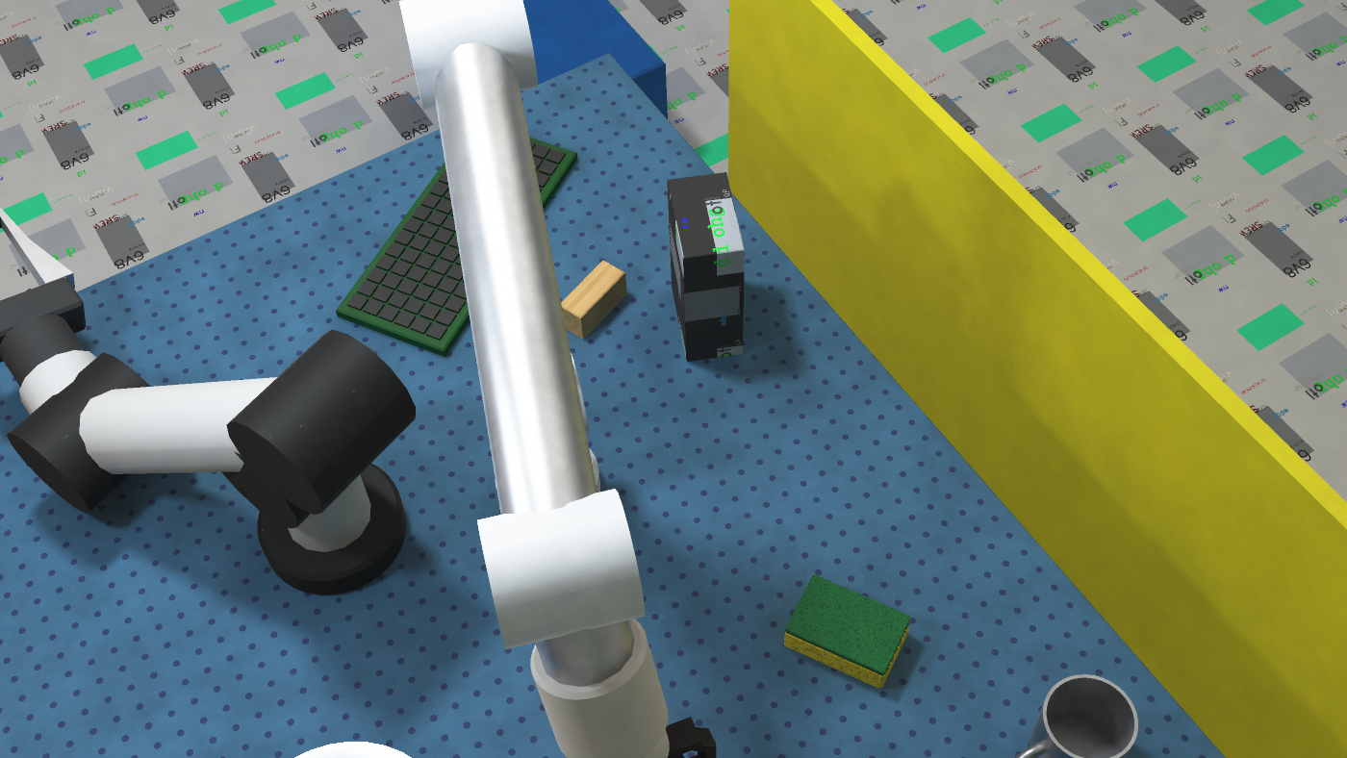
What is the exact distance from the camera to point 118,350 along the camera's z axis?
5.324 ft

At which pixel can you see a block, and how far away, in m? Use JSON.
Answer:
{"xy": [594, 299], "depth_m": 1.597}

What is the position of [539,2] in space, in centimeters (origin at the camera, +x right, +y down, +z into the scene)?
(-22.0, -61.7, 256.1)

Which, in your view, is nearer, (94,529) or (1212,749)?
(1212,749)

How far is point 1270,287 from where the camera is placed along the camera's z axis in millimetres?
2565

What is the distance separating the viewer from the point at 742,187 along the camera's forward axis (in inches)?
85.17

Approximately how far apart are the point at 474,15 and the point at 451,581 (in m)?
0.596

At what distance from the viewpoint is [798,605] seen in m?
1.397

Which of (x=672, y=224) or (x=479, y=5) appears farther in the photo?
(x=672, y=224)

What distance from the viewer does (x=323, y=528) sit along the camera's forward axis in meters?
1.407

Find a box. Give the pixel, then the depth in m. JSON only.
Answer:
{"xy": [706, 265], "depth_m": 1.474}

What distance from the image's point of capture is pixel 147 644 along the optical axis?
1429mm

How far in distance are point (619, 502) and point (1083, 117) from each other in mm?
2125

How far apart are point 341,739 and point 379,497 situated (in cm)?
22.8

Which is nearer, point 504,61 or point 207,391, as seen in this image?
point 504,61

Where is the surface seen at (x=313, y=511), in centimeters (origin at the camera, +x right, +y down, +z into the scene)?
(-29.2, 10.7, 126.8)

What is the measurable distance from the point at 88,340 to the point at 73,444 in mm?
256

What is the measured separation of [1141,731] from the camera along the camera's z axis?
135.7 centimetres

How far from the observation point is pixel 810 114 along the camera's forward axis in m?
1.878
